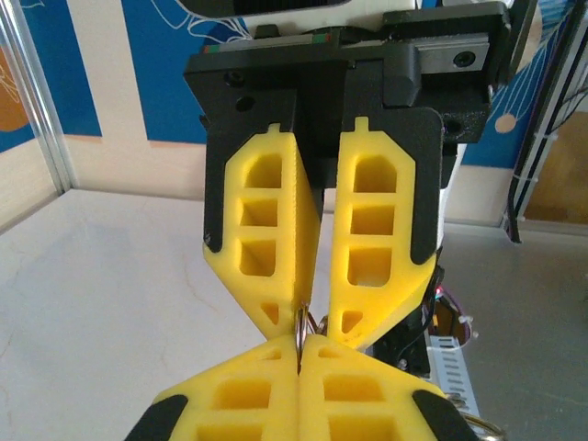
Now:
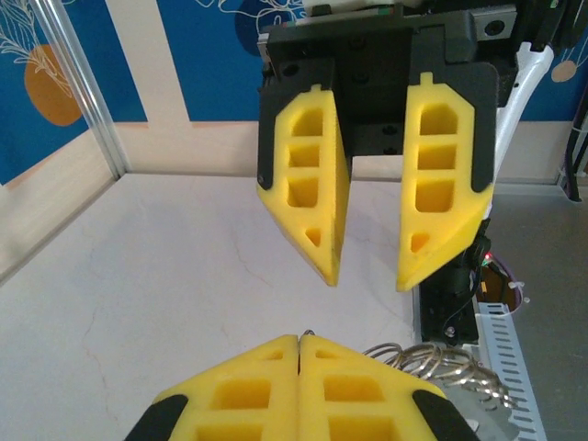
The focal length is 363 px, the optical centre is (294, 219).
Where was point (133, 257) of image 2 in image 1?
[68, 277]
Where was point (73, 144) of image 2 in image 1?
[13, 152]
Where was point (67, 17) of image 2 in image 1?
[24, 21]
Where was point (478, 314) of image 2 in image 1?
[429, 348]
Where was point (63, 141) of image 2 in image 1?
[2, 147]
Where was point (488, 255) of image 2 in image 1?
[439, 289]
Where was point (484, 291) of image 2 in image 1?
[435, 325]
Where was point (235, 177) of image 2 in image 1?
[190, 201]
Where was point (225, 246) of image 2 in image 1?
[173, 270]
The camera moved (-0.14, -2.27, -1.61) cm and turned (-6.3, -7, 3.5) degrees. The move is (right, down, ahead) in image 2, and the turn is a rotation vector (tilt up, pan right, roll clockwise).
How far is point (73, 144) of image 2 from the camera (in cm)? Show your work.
Same point in image 1: (13, 152)
Lens distortion: small
Without the rotation = (13, 152) rotated by (6.3, 7, -3.5) degrees = (68, 132)
Parallax in y = 132 − 144 = -12 px
Pixels from centre = 132 − 219 = -87 px
Depth = (focal length × move down − pixels from centre × move ahead) ÷ parallax = (363 × (-2.27) − (-87) × (-1.61)) ÷ (-12) = (-824.01 − 140.07) ÷ (-12) = -964.08 ÷ (-12) = 80.3 cm
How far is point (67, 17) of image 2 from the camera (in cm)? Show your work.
Same point in image 1: (24, 21)
Lens distortion: small
Without the rotation = (24, 21) rotated by (6.3, 7, -3.5) degrees = (61, 1)
Parallax in y = 1 − 17 = -16 px
Pixels from centre = 1 − 219 = -218 px
Depth = (focal length × move down − pixels from centre × move ahead) ÷ parallax = (363 × (-2.27) − (-218) × (-1.61)) ÷ (-16) = (-824.01 − 350.98) ÷ (-16) = -1174.99 ÷ (-16) = 73.4 cm
